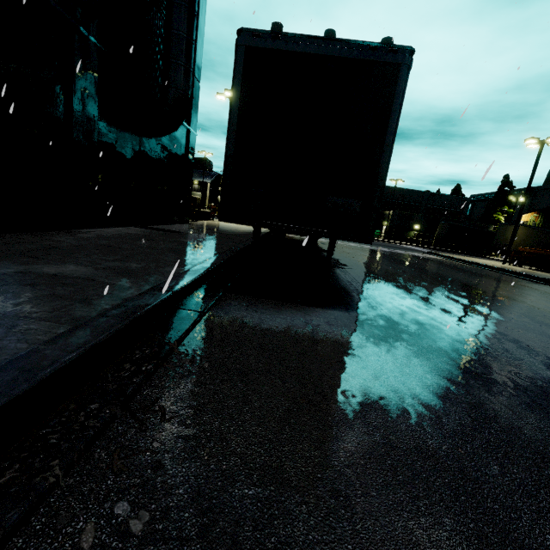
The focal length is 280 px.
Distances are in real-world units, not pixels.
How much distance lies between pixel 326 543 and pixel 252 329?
2.31m

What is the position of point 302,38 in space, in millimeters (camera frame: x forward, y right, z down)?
(4090, 403, -3521)

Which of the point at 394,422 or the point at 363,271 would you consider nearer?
the point at 394,422

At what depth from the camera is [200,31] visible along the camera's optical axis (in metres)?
13.7

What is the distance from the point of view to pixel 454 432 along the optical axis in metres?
2.12

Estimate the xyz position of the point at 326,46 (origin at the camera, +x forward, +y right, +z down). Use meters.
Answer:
(4.04, 0.75, -3.35)

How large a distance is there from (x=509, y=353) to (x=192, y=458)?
4475mm

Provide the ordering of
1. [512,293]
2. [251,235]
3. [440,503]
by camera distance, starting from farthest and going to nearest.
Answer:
[251,235], [512,293], [440,503]

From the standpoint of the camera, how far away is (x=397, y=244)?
41062 millimetres

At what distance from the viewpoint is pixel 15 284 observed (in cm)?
306

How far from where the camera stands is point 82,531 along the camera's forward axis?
1.17m

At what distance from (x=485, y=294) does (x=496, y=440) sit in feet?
27.0

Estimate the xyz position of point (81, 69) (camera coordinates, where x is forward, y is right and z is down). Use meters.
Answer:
(6.98, -4.92, -5.22)

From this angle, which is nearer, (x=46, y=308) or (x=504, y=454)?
(x=504, y=454)

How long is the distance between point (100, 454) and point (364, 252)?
17919 mm

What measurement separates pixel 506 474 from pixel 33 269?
5.25 meters

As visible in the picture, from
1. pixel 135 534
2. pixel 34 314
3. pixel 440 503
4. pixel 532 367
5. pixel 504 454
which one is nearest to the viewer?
pixel 135 534

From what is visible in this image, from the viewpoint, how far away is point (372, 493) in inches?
60.1

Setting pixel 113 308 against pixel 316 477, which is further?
pixel 113 308

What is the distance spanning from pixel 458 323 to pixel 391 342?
2.24m

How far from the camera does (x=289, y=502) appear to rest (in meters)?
1.41

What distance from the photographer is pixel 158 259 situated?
5.34 meters

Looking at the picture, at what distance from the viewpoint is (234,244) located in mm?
9516
